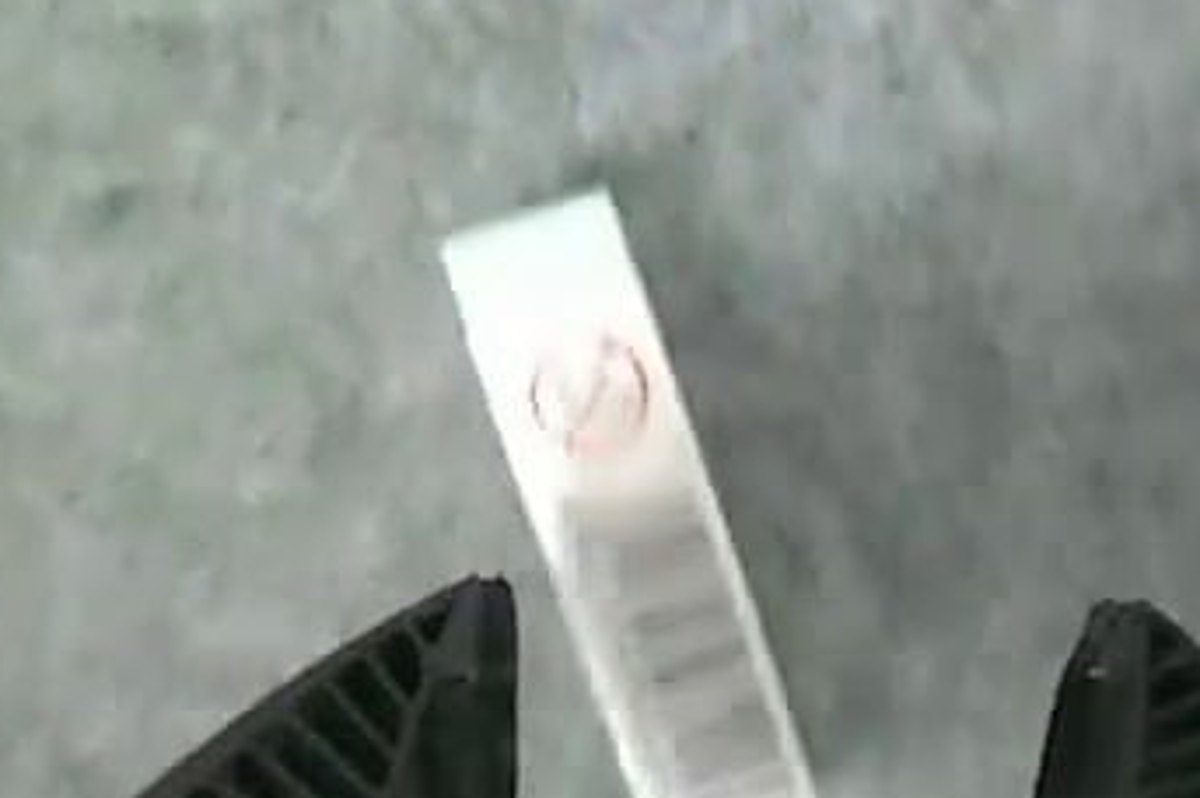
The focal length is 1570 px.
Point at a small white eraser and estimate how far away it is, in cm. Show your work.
Position in the image: (634, 551)
Edges: (553, 579), (722, 521)
Span in the image = √((722 - 553)² + (579 - 521)²) = 179 px
True span ≈ 1.5 cm
Depth = focal length × true span / span in the image = 1570 × 1.5 / 179 = 13.2 cm
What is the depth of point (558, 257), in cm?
13.4
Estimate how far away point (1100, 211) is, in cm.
14.8
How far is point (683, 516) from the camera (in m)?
0.134
